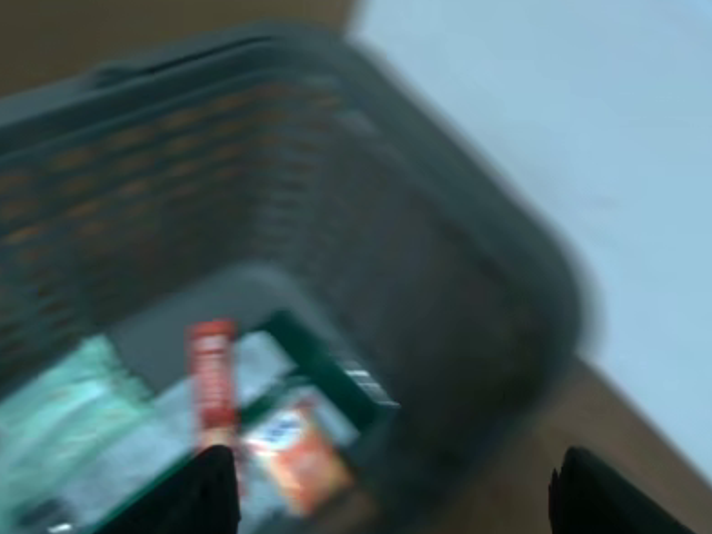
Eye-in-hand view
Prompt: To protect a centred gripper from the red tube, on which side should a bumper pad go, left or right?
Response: left

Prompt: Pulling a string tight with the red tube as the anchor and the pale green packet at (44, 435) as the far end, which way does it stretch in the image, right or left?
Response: left

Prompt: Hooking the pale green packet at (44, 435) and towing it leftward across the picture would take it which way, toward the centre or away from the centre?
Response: away from the centre

